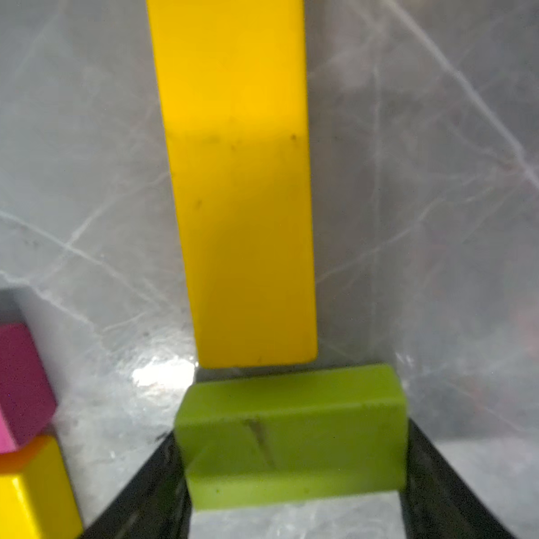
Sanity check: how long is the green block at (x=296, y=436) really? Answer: About 58 mm.
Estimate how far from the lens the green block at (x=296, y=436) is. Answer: About 76 mm.
